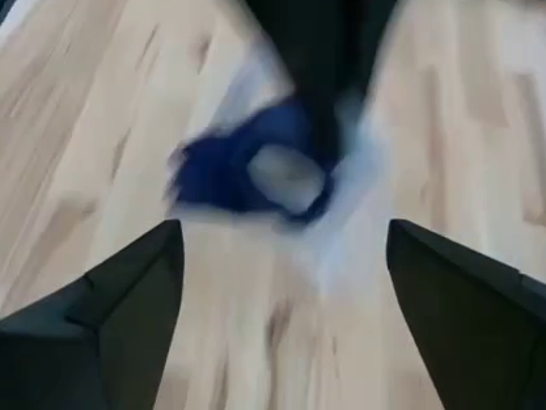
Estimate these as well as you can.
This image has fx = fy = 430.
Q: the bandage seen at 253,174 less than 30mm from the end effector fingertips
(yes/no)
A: no
